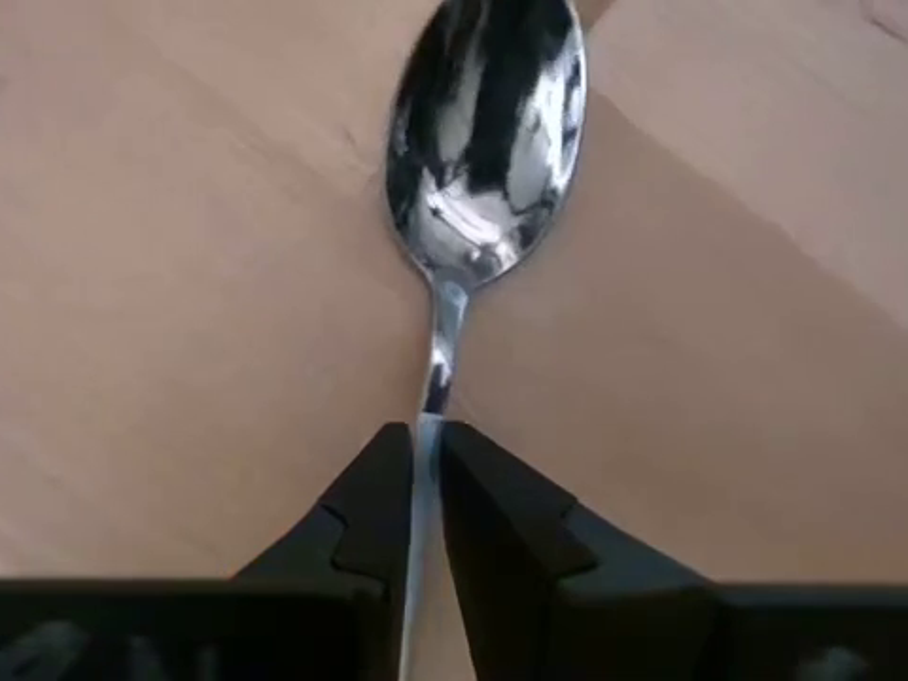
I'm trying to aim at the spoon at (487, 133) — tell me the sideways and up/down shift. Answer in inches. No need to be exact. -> 0 in right / 2 in up
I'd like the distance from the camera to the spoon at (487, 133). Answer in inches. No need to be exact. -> around 4 in
